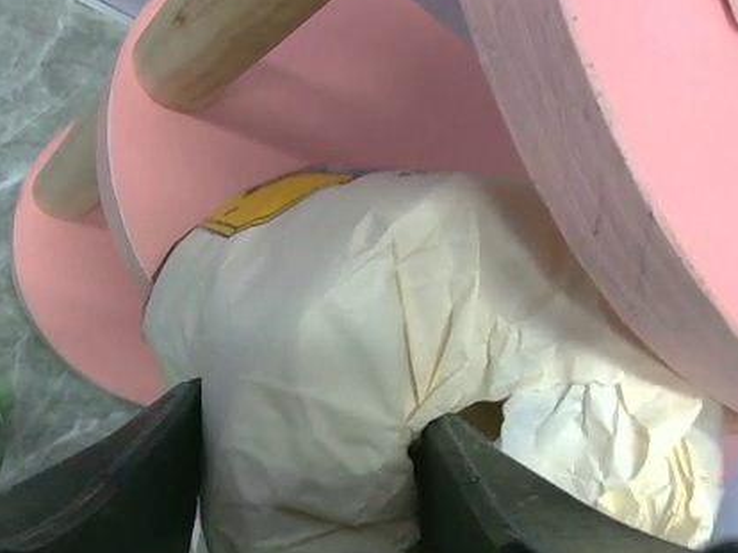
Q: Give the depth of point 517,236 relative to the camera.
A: Roughly 132 mm.
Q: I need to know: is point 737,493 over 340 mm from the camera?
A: yep
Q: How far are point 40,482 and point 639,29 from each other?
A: 98 mm
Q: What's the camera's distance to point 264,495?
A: Close to 118 mm.
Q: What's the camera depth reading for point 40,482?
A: 88 mm from the camera.
